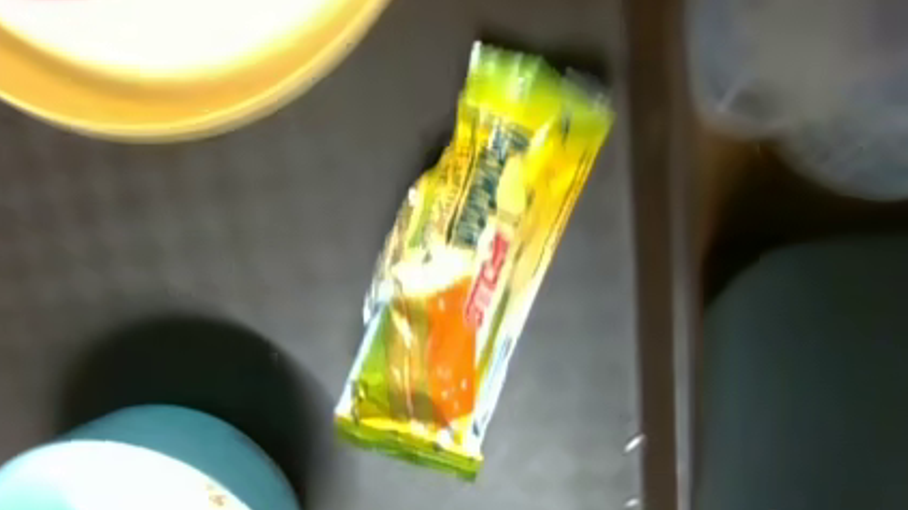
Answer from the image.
For a 2cm opening, is the yellow-green snack wrapper at (470, 317) narrow enough? Format: JSON
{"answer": false}
Measure longest side of the yellow-green snack wrapper at (470, 317). (Unit: centimeters) Format: JSON
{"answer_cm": 13.7}
What's the as-the-crow-flies distance from the yellow plate at (138, 46) to the black tray at (902, 433)? (Unit: centimeters) Format: JSON
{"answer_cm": 27.1}
What's the camera depth reading for the yellow plate at (138, 46)? (Unit: centimeters) Format: JSON
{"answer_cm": 20.9}
